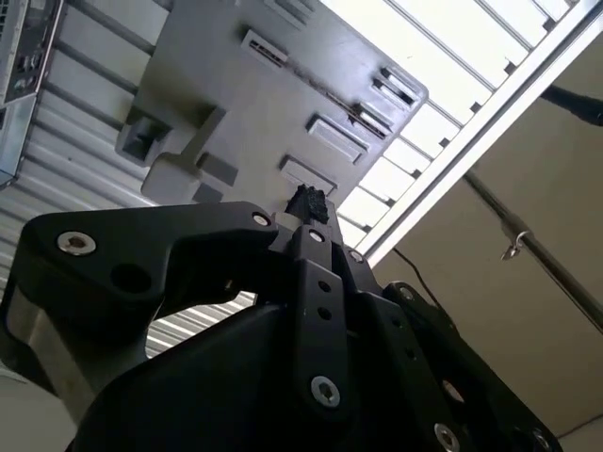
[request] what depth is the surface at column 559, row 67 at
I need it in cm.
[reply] 31.8 centimeters.
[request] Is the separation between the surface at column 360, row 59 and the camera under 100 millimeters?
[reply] No.
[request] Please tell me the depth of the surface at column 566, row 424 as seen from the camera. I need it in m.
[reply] 2.138 meters.
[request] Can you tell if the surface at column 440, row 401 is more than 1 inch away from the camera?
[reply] Yes.
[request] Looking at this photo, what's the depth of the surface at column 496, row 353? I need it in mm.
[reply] 1784 millimeters.
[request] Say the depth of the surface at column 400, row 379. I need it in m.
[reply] 0.073 meters.
